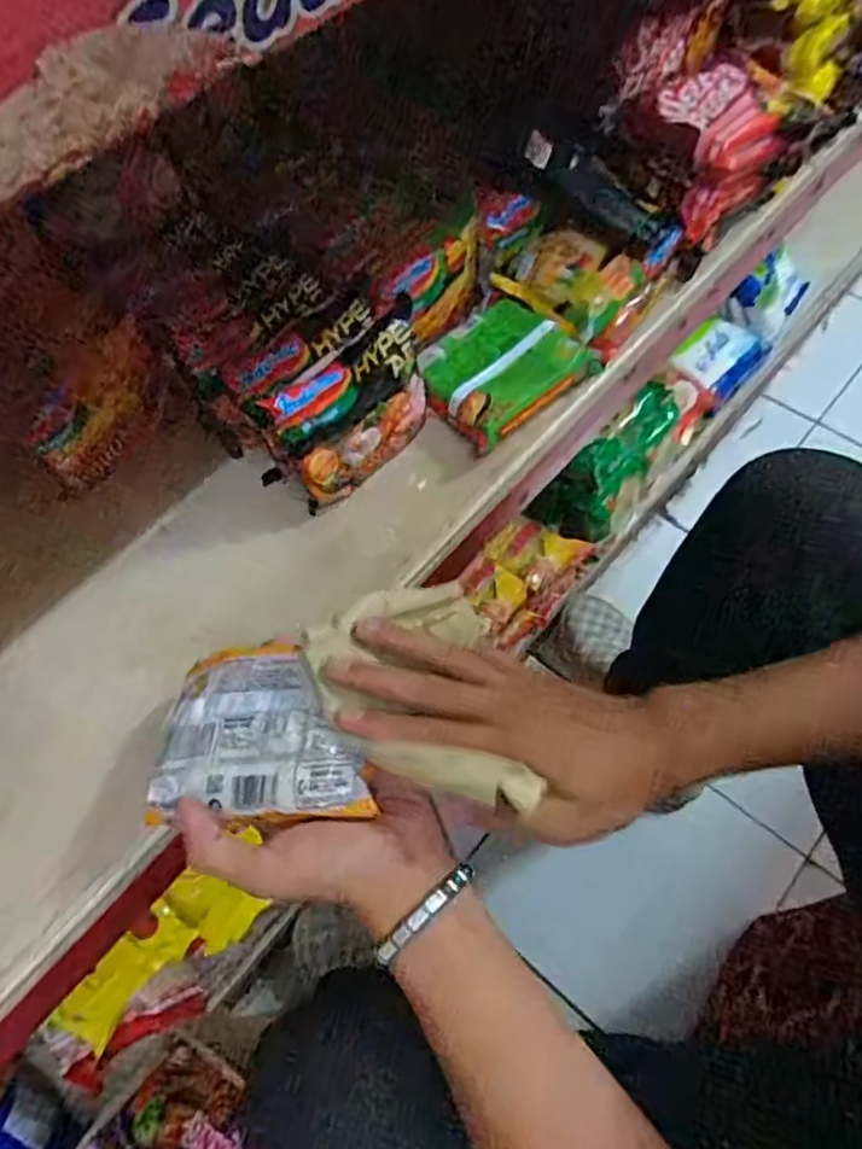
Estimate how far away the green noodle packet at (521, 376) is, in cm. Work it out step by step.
Edges: (437, 415), (558, 325)
True size: about 12.0 cm
Size in the image = sqrt((558 - 437)^2 + (415 - 325)^2) = 151 px
Focal length: about 740 px
Depth = focal length * true size / size in the image = 740 * 12.0 / 151 = 58.8 cm
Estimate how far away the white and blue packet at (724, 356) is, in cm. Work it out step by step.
Edges: (747, 329), (697, 388)
True size: about 11.4 cm
Size in the image = sqrt((747 - 697)^2 + (388 - 329)^2) = 77 px
Depth = focal length * true size / size in the image = 740 * 11.4 / 77 = 109.6 cm
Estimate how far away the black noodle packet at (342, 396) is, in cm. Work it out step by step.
Edges: (276, 470), (417, 363)
True size: about 12.9 cm
Size in the image = sqrt((417 - 276)^2 + (470 - 363)^2) = 177 px
Depth = focal length * true size / size in the image = 740 * 12.9 / 177 = 53.9 cm
